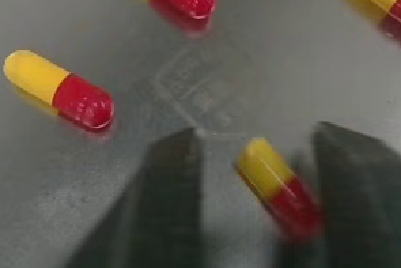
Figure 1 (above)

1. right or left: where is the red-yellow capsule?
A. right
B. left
B
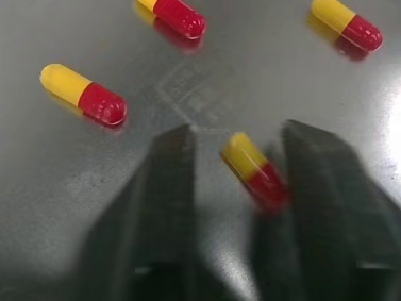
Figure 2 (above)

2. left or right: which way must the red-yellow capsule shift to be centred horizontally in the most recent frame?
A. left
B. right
B
